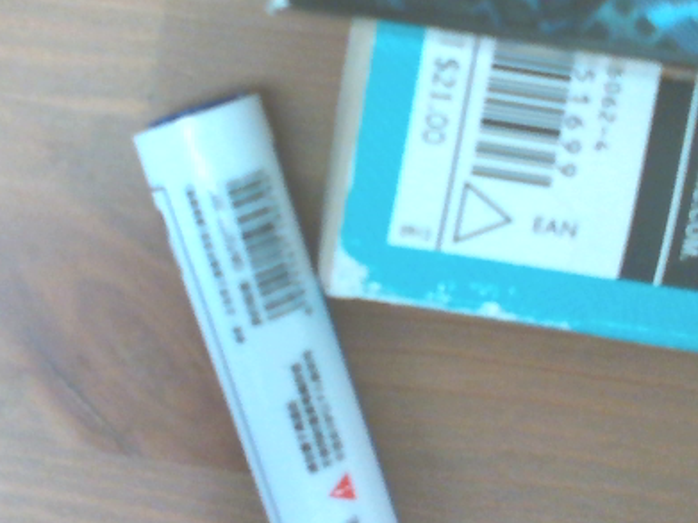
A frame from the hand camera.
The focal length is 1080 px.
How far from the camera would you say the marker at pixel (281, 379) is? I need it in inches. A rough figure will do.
5 inches.

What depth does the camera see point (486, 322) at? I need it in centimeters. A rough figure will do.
15 centimeters.

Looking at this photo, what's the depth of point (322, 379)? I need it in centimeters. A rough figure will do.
14 centimeters.

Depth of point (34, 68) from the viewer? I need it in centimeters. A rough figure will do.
14 centimeters.

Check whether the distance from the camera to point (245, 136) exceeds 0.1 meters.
Yes.

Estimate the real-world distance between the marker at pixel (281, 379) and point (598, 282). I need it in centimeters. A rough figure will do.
4 centimeters.

